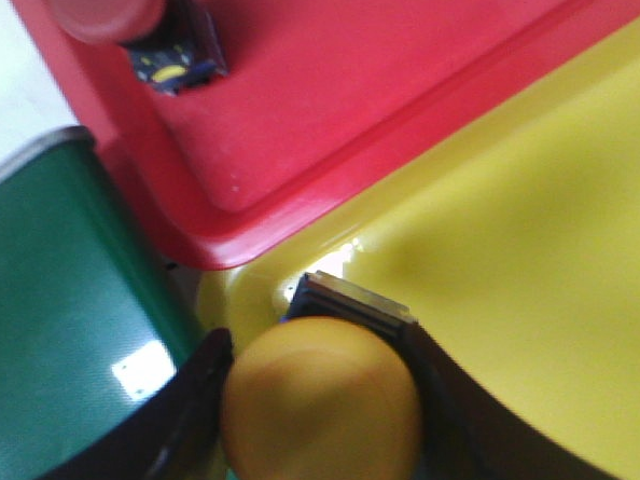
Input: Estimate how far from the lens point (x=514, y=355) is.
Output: Looks like 22.4 centimetres.
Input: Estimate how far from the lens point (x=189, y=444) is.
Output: Looks like 7.5 centimetres.
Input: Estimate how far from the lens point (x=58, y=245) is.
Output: Looks like 17.5 centimetres.
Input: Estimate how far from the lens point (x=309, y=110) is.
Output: Looks like 23.1 centimetres.
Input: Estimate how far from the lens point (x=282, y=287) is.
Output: Looks like 23.2 centimetres.
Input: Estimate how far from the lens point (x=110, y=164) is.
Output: Looks like 21.0 centimetres.
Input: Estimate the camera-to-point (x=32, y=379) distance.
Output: About 17.9 centimetres from the camera.
